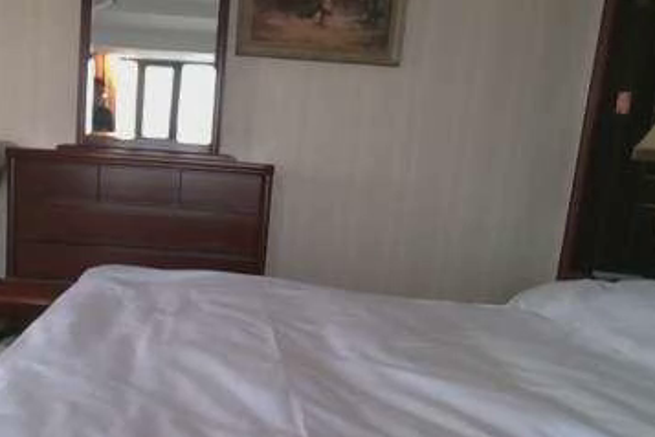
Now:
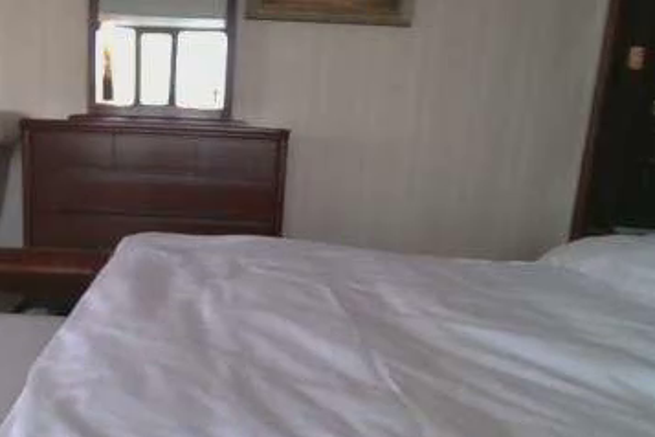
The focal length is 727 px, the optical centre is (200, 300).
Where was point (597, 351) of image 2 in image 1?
[526, 401]
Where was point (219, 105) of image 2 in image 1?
[208, 139]
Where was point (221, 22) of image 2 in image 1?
[214, 58]
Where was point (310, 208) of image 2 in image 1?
[297, 243]
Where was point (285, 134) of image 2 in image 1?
[270, 170]
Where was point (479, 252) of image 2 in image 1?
[466, 292]
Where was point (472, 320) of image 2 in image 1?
[407, 365]
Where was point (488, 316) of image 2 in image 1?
[426, 361]
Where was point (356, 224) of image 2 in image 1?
[343, 261]
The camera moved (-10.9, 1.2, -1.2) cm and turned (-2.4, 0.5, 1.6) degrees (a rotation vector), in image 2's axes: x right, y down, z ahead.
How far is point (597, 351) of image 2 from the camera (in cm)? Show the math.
In image 1: (526, 401)
Lens distortion: small
With the camera's turn undone = (526, 401) rotated by (2.4, -0.5, -1.6) degrees = (519, 361)
Shift in x = 519 − 597 = -78 px
Pixels from centre = 519 − 200 = 319 px
Depth = (focal length × move right − pixels from centre × move ahead) ÷ shift = (727 × (-10.9) − 319 × (-1.2)) ÷ (-78) = (-7924.3 − (-382.8)) ÷ (-78) = -7541.5 ÷ (-78) = 96.7 cm
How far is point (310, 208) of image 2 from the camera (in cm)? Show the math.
In image 1: (297, 243)
Lens distortion: small
With the camera's turn undone = (297, 243) rotated by (2.4, -0.5, -1.6) degrees = (289, 210)
Shift in x = 289 − 310 = -21 px
Pixels from centre = 289 − 200 = 89 px
Depth = (focal length × move right − pixels from centre × move ahead) ÷ shift = (727 × (-10.9) − 89 × (-1.2)) ÷ (-21) = (-7924.3 − (-106.8)) ÷ (-21) = -7817.5 ÷ (-21) = 372.3 cm
